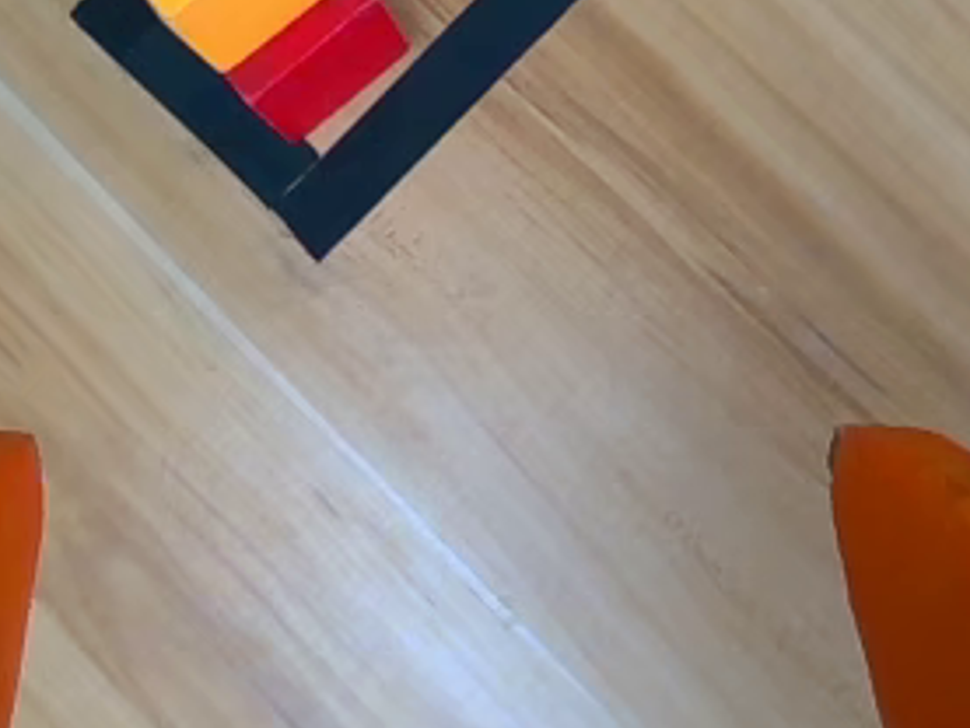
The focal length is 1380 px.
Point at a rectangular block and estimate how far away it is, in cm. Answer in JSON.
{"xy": [334, 54], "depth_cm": 33.2}
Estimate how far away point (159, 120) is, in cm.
37.4
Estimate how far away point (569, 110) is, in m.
0.351
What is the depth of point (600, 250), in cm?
34.7
